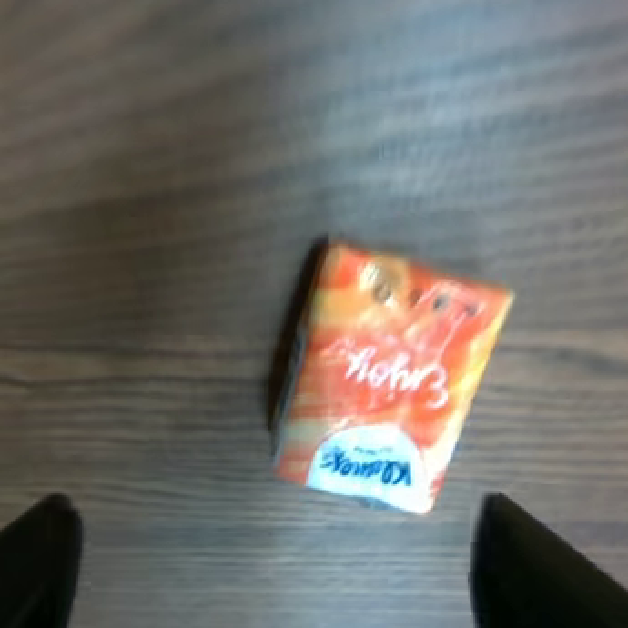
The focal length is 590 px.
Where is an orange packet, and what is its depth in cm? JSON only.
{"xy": [401, 323], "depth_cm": 16.5}
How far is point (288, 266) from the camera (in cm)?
18.9
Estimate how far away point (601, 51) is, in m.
0.17
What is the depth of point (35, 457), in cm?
21.1
